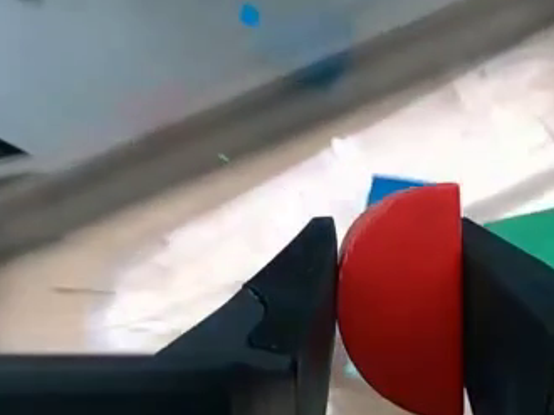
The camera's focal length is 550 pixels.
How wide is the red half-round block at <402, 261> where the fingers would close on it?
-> 0.020 m
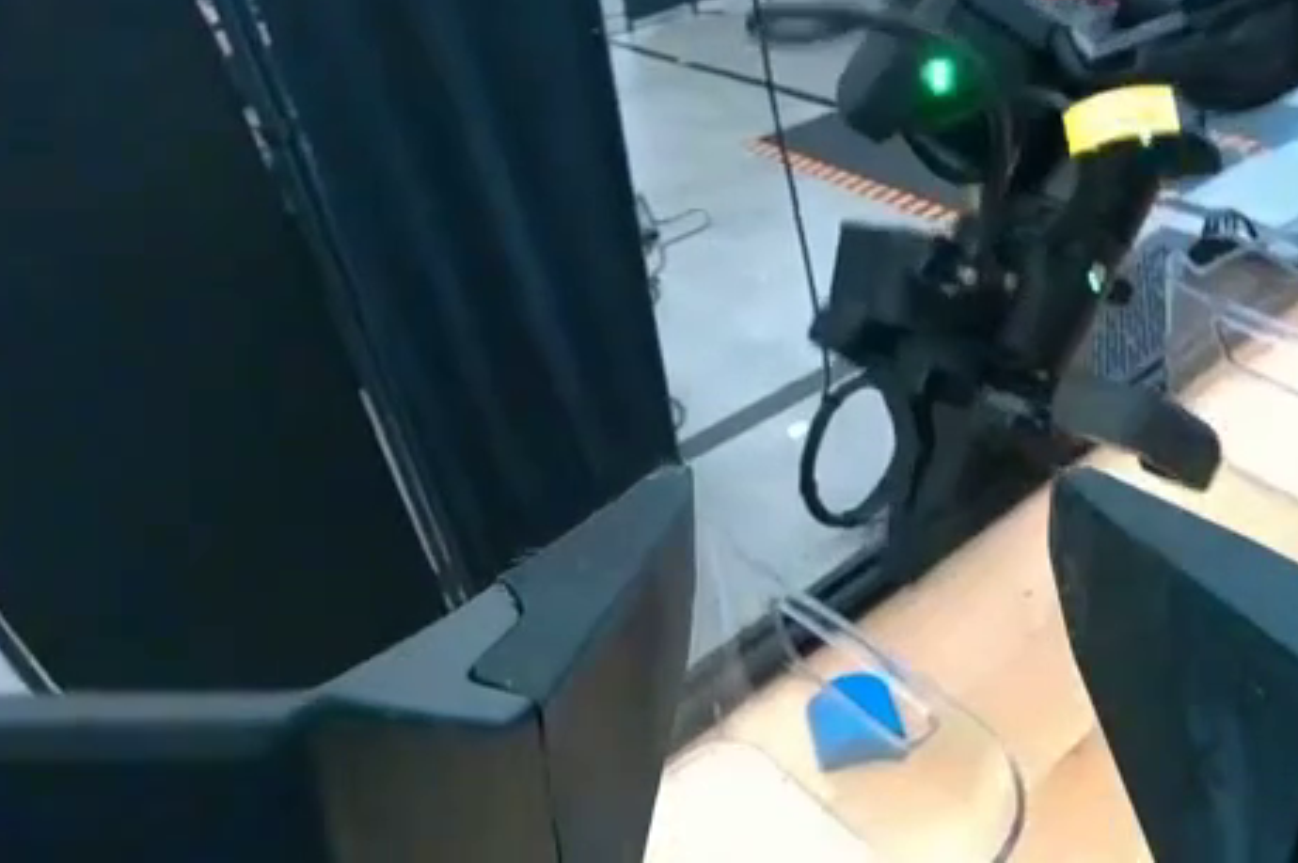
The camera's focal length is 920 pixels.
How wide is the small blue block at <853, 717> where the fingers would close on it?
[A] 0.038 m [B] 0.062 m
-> [A] 0.038 m
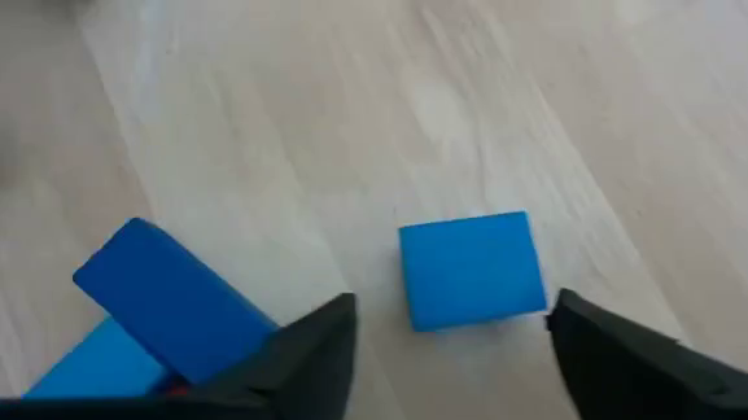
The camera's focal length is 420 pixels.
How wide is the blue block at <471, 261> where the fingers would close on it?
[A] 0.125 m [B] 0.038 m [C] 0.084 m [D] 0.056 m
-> [B] 0.038 m
